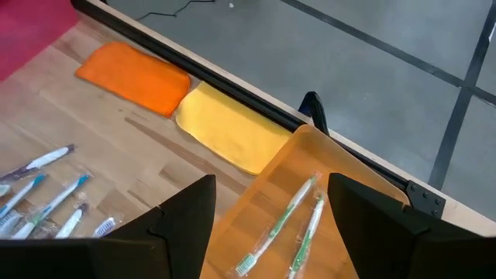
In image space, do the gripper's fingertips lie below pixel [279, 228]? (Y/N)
N.
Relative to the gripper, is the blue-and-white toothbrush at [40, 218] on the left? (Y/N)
Y.
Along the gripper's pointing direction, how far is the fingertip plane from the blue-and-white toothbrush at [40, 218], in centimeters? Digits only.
19.8
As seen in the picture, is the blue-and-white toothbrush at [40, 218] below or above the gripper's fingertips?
Below.
